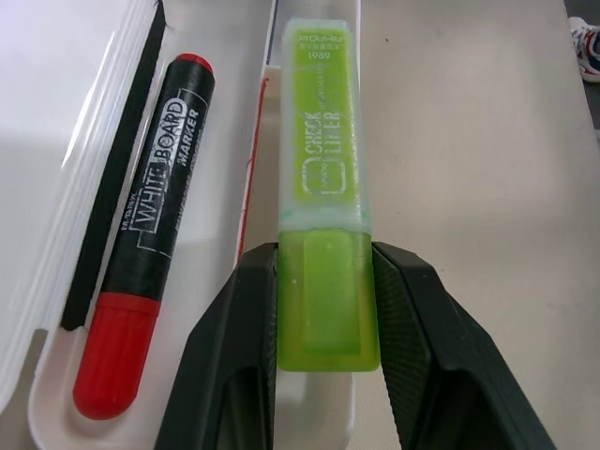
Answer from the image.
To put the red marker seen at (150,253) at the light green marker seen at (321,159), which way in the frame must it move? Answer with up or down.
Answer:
up
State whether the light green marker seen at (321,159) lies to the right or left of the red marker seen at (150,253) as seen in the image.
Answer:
right
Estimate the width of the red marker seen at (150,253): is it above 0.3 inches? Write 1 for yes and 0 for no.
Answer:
1
